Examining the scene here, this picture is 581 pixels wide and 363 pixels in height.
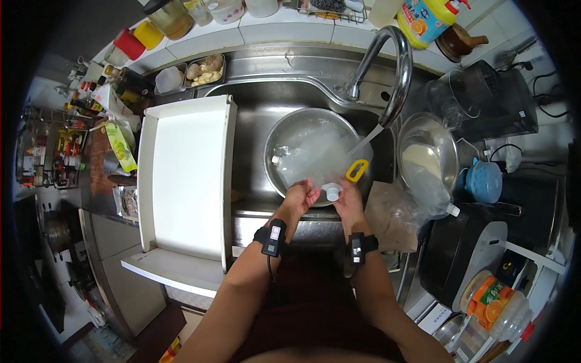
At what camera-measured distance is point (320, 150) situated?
0.585 m

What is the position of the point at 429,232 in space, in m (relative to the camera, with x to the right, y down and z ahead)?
(0.416, 0.146, 0.468)

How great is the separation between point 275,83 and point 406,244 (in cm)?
62.8

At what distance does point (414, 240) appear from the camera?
470 mm

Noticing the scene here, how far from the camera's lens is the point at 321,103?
0.589m

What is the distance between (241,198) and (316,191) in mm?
344

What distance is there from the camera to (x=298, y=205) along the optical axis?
0.431m

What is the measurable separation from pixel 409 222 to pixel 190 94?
2.551 feet

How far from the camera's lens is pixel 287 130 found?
1.983 ft

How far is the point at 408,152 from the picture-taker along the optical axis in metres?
0.466

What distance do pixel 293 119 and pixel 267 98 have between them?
0.149m

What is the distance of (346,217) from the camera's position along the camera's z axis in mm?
430

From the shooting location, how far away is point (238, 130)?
26.96 inches

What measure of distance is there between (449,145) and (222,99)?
659 millimetres

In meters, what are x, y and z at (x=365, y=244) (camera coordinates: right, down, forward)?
(0.142, 0.121, 0.356)

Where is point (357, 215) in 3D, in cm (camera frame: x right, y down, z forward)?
(13.9, 6.7, 41.4)

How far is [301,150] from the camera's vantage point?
58.1 centimetres
